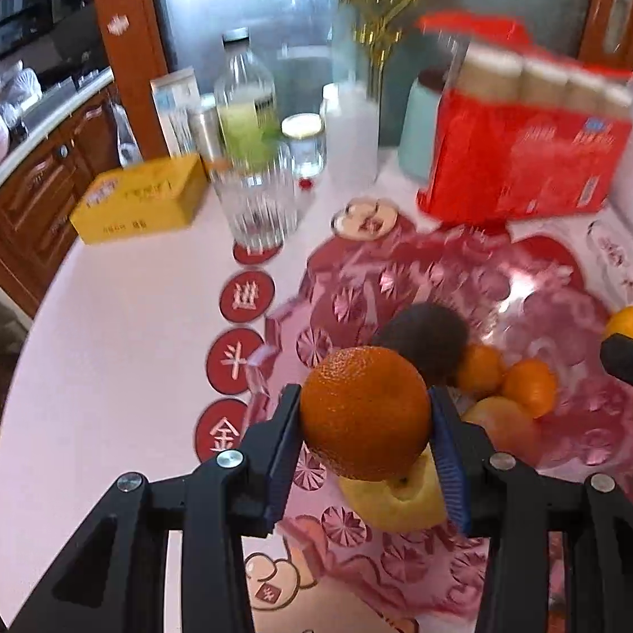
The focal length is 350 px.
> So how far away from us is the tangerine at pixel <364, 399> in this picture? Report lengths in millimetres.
Looks like 95 millimetres.
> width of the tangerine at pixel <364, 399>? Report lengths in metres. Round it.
About 0.04 metres.
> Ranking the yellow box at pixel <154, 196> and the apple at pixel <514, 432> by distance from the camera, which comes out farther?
It's the yellow box.
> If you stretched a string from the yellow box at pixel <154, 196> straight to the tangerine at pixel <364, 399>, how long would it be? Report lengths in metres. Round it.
Somewhere around 0.38 metres.
